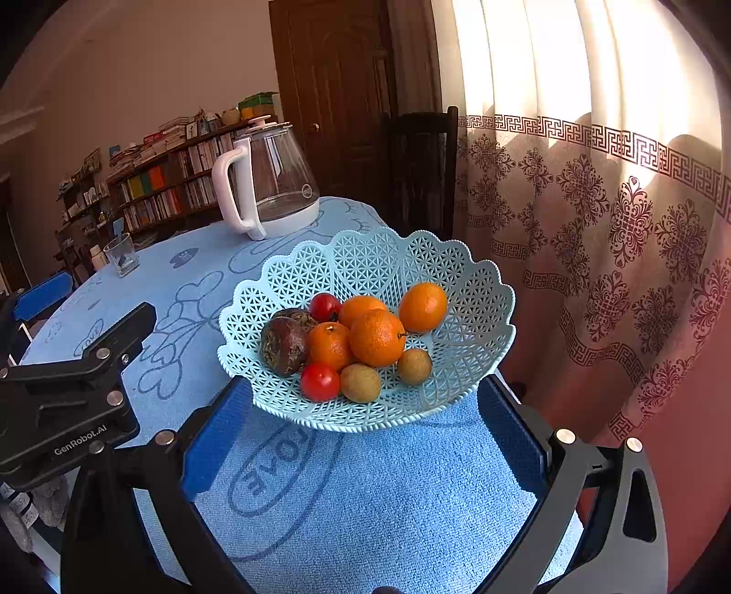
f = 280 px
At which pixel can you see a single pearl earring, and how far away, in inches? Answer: not in this picture
Depth reading at the tabletop at <389, 480>? Answer: 5 inches
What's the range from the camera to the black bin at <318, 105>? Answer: black bin not visible
Now find how far the point at <344, 524> is from the fruit basket at <366, 270>. Answer: 9 inches
